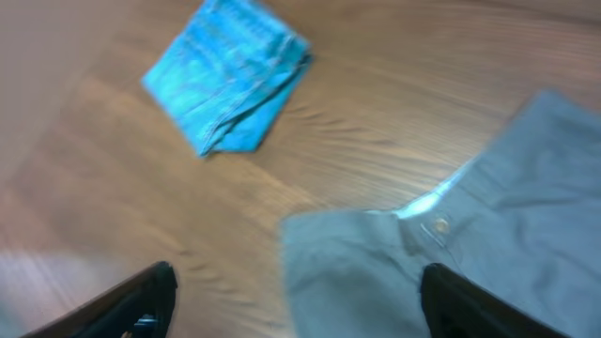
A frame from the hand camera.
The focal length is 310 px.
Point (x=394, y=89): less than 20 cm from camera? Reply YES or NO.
NO

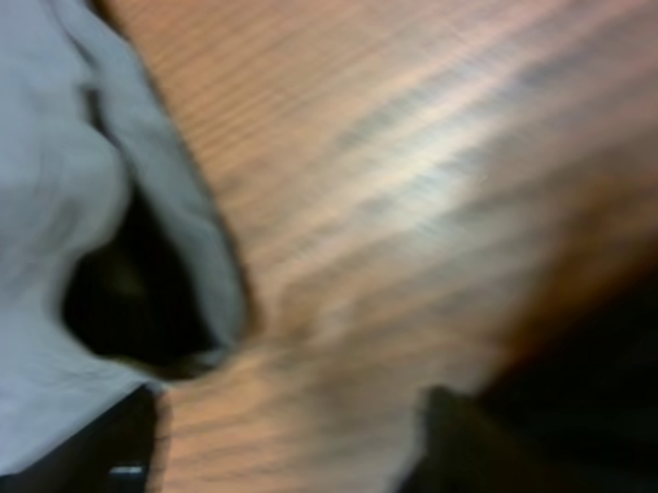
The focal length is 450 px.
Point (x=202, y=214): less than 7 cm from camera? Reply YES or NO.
NO

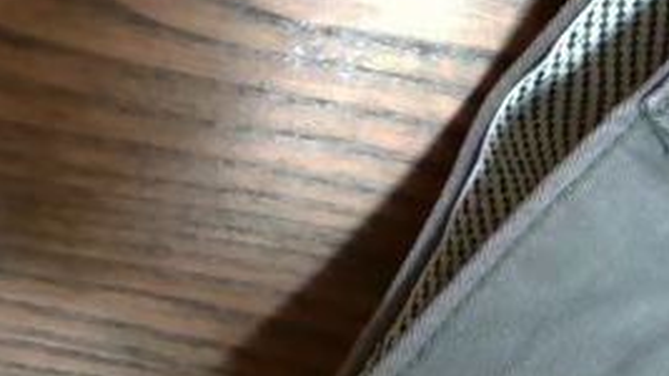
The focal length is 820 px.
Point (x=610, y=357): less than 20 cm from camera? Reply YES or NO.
YES

